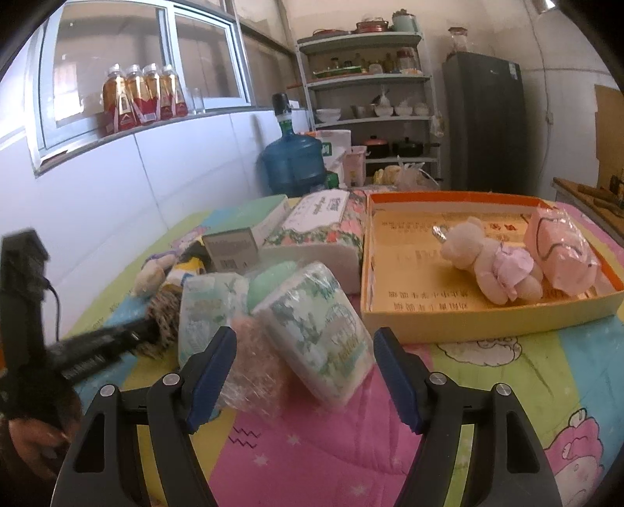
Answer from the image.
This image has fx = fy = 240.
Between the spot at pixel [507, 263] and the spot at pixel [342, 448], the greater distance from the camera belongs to the spot at pixel [507, 263].
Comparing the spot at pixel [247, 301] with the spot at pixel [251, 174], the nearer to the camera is the spot at pixel [247, 301].
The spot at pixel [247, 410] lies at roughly 4.5 inches from the camera.
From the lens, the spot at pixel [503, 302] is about 5.8 inches away.
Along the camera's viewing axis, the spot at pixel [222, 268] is 9.6 inches out.
